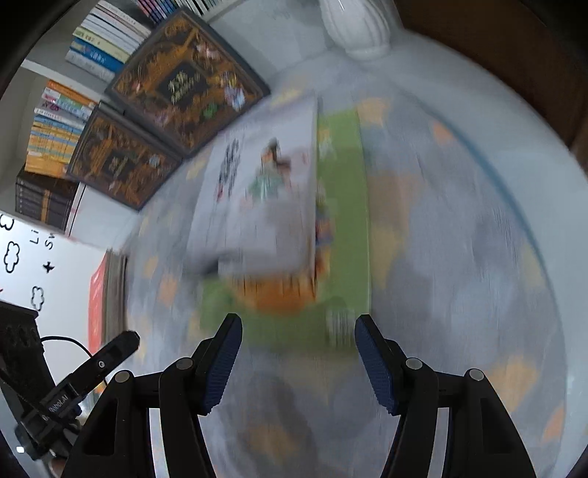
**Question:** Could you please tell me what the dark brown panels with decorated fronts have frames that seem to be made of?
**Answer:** Their frames seem to be made of wood.

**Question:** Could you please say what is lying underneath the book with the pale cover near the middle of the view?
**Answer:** A green book is lying underneath the pale-covered book.

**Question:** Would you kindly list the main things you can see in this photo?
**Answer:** I can see books, dark brown decorated panels, a white ribbed object, a patterned grey-blue surface and black gripper fingers.

**Question:** closer one? point (x=415, y=295) / point (x=278, y=376)
Reply in plain English.
**Answer:** Point (x=415, y=295) is closest.

**Question:** Depth-wise, which is further back, the green book at pixel (x=349, y=206) or point (x=232, y=189)? Reply in plain English.
**Answer:** Point (x=232, y=189) lies farther out.

**Question:** If I'm looking through this camera, how far away is point (x=192, y=83)? Give it in centimetres. Reply in plain English.
**Answer:** 24.5cm.

